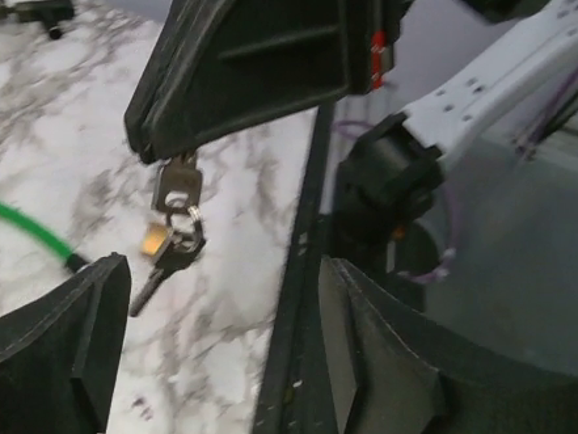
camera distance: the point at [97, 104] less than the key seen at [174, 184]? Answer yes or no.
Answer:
no
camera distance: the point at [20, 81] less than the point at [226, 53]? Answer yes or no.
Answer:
no
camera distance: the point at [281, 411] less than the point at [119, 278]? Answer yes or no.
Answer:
no
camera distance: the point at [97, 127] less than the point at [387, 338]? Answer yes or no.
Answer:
no
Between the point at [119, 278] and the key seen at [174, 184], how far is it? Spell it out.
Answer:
three centimetres
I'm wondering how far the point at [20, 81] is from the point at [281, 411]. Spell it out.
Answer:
forty-six centimetres
